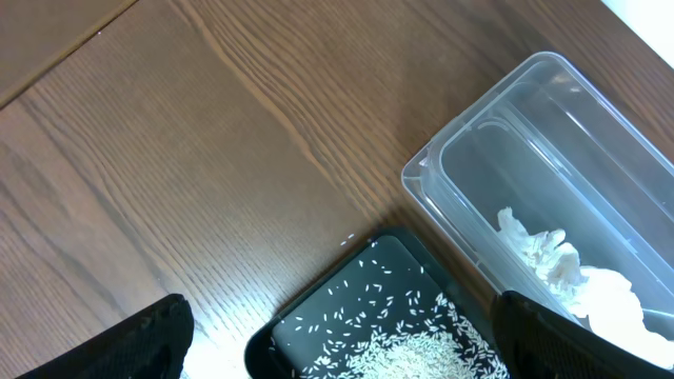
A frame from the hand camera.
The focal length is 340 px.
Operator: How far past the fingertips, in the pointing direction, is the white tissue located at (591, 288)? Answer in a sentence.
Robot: The forward offset of the white tissue located at (591, 288) from the gripper's fingertips along the gripper's axis is 6.3 inches.
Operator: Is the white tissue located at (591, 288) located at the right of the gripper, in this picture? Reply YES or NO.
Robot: YES.
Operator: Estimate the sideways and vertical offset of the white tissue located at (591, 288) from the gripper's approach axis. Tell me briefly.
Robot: The gripper should go 8.7 inches right and 5.4 inches down.
